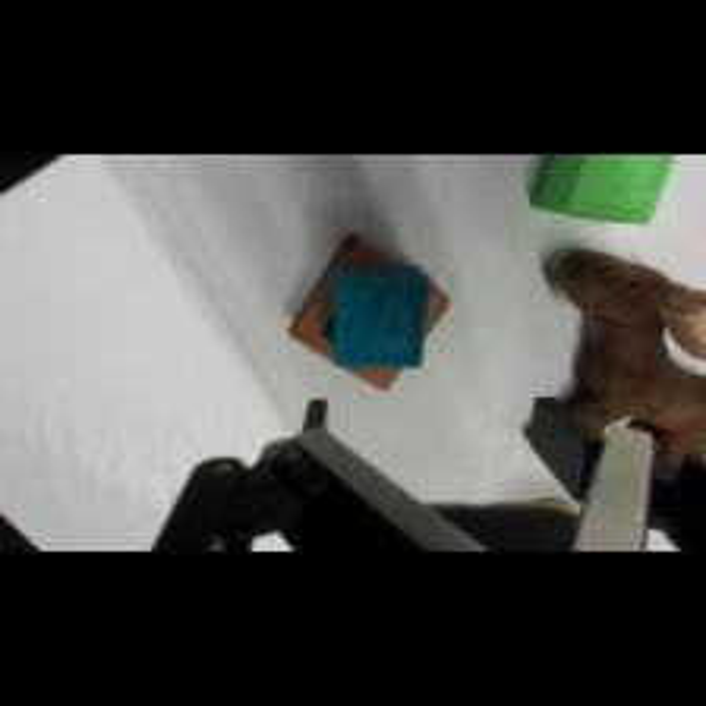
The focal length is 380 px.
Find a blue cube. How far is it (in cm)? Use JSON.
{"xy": [379, 313], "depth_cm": 22.6}
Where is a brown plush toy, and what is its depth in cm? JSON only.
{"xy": [635, 376], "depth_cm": 28.3}
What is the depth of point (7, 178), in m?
0.28
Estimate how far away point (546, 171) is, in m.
0.28
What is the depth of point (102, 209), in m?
0.28
